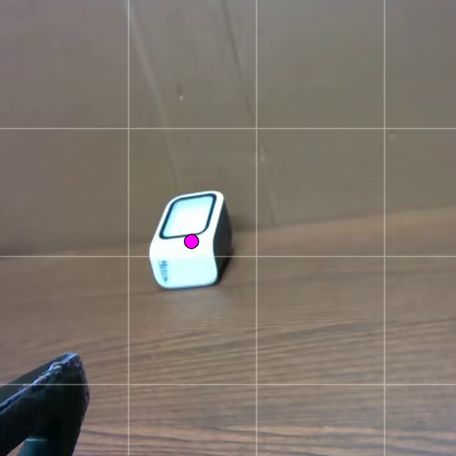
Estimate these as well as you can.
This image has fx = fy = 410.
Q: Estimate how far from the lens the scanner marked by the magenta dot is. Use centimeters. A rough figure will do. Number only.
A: 53
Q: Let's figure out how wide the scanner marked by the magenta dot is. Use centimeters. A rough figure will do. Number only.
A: 11
